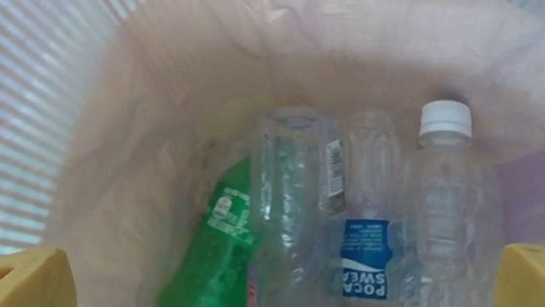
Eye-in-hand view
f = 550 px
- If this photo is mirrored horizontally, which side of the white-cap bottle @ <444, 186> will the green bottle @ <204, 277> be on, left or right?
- Right
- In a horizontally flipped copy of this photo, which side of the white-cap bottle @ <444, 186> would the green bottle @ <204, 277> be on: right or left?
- Right
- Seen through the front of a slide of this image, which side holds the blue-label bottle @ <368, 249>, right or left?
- Right
